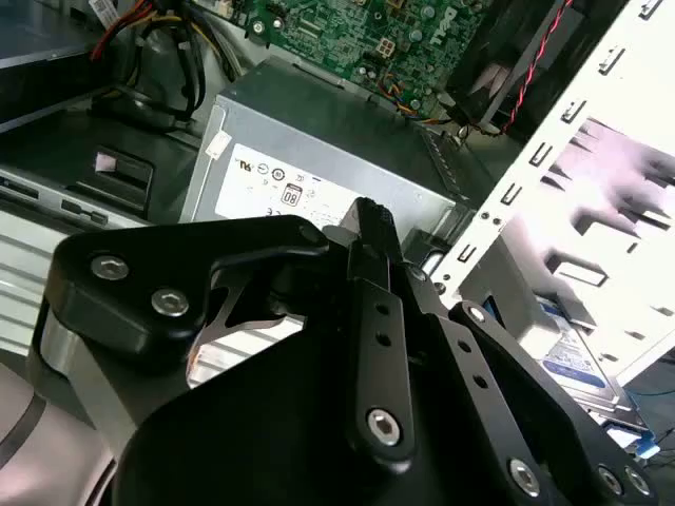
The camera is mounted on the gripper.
Give me the depth of point (x=649, y=422).
176 cm.
In this image, which is closer: point (x=228, y=429) or point (x=328, y=229)?
Point (x=228, y=429).
From this vantage point, how far off is point (x=559, y=160)?
36 cm.
Depth comparison between point (x=428, y=281) and point (x=215, y=35): which is farther?
Point (x=215, y=35).
Between point (x=215, y=35) and point (x=559, y=160), what's the distance?
30 cm.
What distance is point (x=384, y=285) from the camera at?
11 cm.
